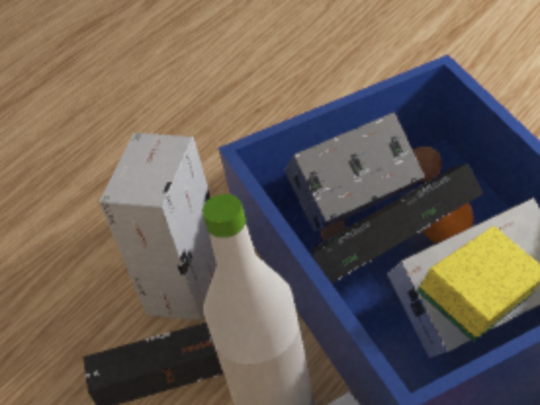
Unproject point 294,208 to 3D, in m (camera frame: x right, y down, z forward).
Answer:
(0.030, 0.007, 1.103)

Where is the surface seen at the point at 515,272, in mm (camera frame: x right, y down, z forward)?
(230, 65, 827)

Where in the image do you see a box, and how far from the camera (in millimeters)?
(396, 222), 931 millimeters

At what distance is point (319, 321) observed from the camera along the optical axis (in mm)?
908

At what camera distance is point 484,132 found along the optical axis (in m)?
1.041

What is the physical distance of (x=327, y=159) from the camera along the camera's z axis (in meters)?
0.984

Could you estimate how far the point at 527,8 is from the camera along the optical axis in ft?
4.366

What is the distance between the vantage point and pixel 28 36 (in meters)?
1.439

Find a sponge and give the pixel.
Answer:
(482,282)

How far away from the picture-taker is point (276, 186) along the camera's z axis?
3.525 feet

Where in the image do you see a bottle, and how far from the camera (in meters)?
(255,329), 0.741 meters

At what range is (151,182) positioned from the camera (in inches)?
35.67

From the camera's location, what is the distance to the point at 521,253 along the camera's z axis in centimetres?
85.0
